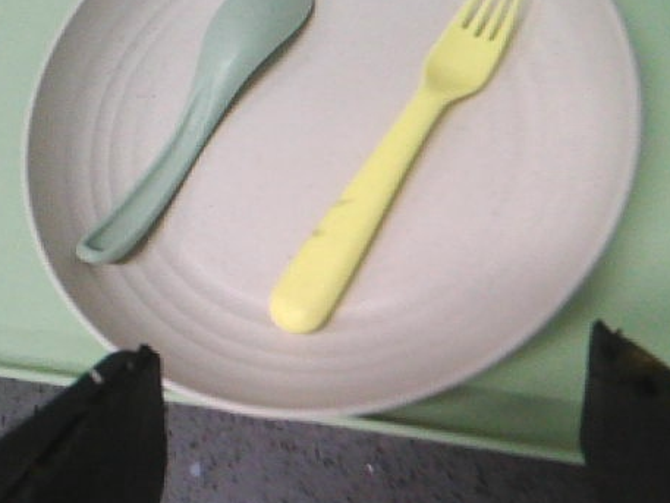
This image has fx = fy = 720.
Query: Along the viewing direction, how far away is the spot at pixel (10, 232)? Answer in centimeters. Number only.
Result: 29.9
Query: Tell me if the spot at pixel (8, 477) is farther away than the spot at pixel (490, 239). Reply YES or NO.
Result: NO
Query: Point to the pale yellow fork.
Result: (389, 181)
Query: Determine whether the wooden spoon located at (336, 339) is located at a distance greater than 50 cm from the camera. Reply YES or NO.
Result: not in view
